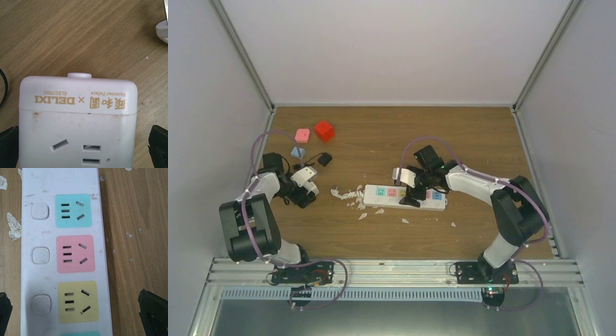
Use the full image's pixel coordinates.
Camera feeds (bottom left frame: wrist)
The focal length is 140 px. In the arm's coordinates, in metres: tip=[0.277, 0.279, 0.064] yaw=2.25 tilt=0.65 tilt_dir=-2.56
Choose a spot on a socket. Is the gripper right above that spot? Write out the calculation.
Socket: at (66, 252)
Going straight down, the gripper lands at: (72, 295)
Gap right in the image: about -0.006 m
Gap up in the image: about 0.038 m
Image right, in the arm's axes = (cos(yaw), sin(yaw)) = (cos(2.25), sin(2.25)) = (-0.628, 0.778)
Image up, in the arm's axes = (-sin(yaw), cos(yaw)) = (-0.778, -0.628)
Move = gap right * image right + gap up * image up = -0.006 * (-0.628, 0.778) + 0.038 * (-0.778, -0.628) = (-0.026, -0.029) m
New position = tip + move = (0.277, 0.279) + (-0.026, -0.029) = (0.251, 0.250) m
Distance to move = sqrt((-0.026)^2 + (-0.029)^2) = 0.039 m
Lined up (within 0.02 m)? 0.039 >= 0.02, so no
